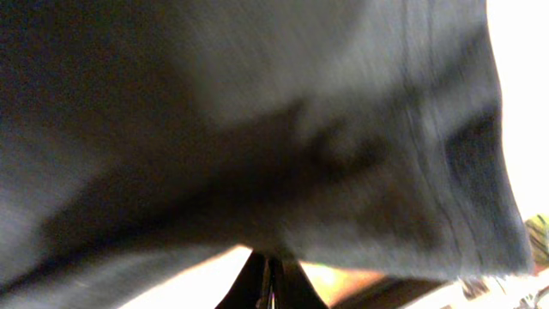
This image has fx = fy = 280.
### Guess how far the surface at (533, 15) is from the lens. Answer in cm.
The surface at (533, 15) sits about 9.8 centimeters away.

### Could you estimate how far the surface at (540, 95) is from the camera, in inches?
5.1 inches, roughly.

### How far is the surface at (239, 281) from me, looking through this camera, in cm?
The camera is 6.4 centimeters from the surface at (239, 281).

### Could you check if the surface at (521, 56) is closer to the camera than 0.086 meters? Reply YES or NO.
NO.

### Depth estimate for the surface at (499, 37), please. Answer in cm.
Roughly 10.0 centimeters.

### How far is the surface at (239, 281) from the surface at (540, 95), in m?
I get 0.161 meters.

